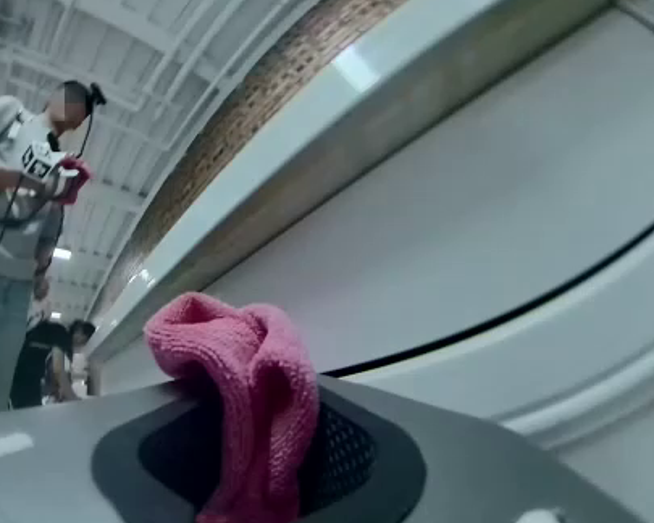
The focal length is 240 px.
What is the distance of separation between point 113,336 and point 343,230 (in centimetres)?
38.9

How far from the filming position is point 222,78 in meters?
1.47

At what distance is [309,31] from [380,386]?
1637 millimetres

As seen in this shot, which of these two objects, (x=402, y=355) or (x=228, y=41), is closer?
(x=402, y=355)

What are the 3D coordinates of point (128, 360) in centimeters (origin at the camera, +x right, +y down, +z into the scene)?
(-31.7, 17.3, 30.2)

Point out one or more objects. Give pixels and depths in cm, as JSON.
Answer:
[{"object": "cloth", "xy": [255, 409], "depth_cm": 7.7}]

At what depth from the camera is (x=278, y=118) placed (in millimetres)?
131

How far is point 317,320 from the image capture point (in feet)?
0.44

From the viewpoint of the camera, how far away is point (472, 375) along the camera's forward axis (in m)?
0.09

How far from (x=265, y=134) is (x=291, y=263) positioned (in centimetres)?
8.2

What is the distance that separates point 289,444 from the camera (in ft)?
0.25

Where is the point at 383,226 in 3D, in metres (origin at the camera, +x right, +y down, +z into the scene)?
(0.028, -0.017, 0.125)

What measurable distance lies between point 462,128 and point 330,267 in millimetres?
98

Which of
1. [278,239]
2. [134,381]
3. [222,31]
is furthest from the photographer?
[222,31]

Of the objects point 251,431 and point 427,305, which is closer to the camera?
point 251,431

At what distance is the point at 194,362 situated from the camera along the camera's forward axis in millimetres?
74

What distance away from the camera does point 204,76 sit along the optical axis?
1454mm

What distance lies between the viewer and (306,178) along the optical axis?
0.13 metres
